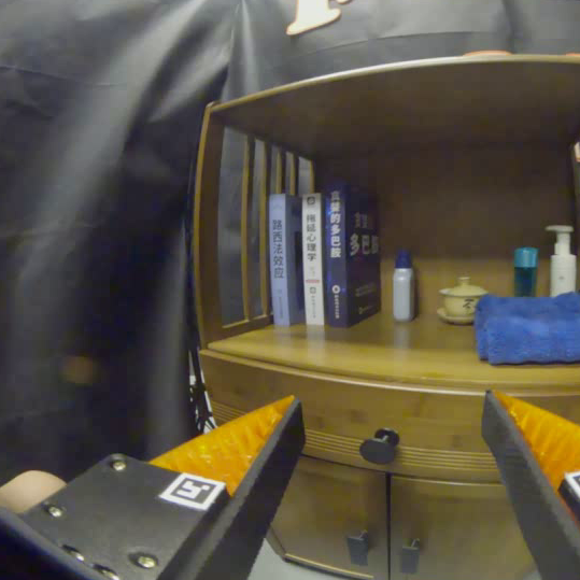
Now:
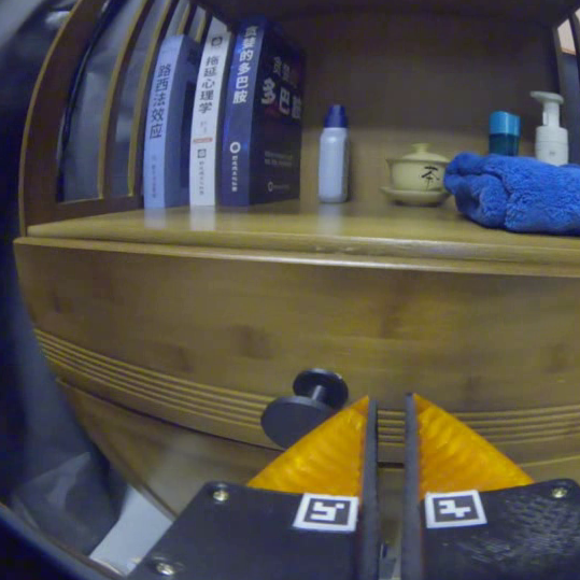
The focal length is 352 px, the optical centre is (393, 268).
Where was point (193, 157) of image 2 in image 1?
[306, 292]
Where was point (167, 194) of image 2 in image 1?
[290, 316]
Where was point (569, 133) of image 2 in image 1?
[578, 255]
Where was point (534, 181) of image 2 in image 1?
[503, 340]
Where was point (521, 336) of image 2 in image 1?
[480, 422]
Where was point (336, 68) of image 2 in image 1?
[402, 207]
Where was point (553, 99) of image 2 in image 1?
[564, 231]
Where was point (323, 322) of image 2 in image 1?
[391, 412]
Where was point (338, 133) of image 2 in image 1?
[405, 273]
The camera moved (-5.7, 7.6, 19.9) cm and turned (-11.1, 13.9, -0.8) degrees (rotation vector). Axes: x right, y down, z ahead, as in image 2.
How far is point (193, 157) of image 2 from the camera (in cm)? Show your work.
Match in image 1: (306, 292)
Lens distortion: too large to triangulate
Depth: about 33.5 cm
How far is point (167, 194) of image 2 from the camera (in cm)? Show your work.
Match in image 1: (290, 316)
Lens distortion: too large to triangulate
Depth: about 32.9 cm
